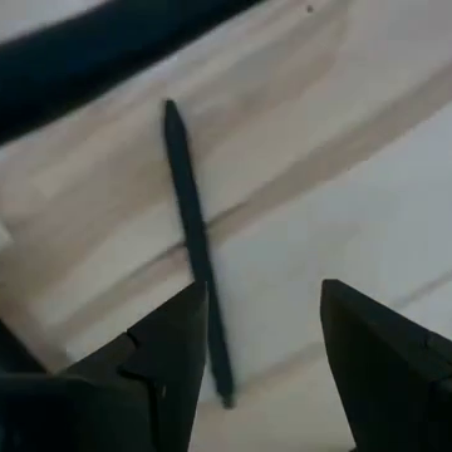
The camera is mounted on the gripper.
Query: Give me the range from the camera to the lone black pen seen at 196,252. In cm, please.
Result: 19.0 centimeters
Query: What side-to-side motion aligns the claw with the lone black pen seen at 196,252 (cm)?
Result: left 2.6 centimeters
